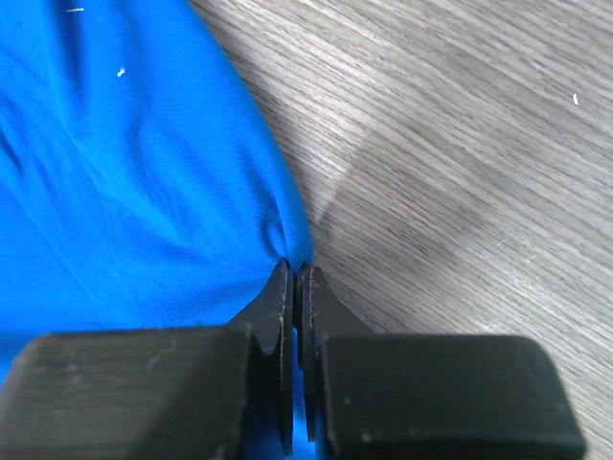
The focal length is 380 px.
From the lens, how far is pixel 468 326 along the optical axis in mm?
137

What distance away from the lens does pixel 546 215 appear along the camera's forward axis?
0.121m

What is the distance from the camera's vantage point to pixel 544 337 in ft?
0.427

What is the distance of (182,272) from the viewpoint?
15.3 cm

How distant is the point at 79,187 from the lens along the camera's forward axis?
157 mm

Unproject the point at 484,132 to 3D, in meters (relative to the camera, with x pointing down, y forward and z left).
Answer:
(-0.031, 0.120, -0.057)

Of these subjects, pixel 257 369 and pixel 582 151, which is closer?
pixel 257 369

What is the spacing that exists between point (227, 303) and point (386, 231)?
7.0 centimetres

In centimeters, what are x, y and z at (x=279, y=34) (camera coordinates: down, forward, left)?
(-6.9, 13.2, 1.0)

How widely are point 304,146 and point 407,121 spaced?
3.8 cm

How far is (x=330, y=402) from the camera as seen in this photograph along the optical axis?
0.032 m

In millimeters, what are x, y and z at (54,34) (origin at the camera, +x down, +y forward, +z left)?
(-71, 136, 93)

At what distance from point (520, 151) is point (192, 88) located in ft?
0.373

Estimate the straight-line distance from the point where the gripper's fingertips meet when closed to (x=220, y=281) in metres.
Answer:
0.032

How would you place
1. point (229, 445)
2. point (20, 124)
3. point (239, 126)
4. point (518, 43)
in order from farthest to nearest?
1. point (20, 124)
2. point (239, 126)
3. point (518, 43)
4. point (229, 445)

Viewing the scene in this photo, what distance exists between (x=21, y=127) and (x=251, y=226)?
109mm

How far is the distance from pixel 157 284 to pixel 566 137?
158mm

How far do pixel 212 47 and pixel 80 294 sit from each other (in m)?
0.125

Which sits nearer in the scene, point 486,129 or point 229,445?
point 229,445

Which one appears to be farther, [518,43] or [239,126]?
[239,126]

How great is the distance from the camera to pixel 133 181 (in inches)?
5.74

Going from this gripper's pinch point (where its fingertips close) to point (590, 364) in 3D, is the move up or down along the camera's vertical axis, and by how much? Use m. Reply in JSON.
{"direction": "down", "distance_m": 0.028}

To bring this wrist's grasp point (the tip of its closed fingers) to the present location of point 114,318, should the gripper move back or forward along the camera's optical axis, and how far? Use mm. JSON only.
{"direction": "forward", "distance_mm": 21}

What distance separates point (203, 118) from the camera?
13.7 centimetres

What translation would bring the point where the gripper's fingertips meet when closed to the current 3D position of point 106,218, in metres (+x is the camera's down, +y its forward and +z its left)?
(-0.022, 0.008, 0.082)

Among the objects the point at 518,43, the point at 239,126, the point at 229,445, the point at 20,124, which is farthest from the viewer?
the point at 20,124

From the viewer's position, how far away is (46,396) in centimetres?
3.1
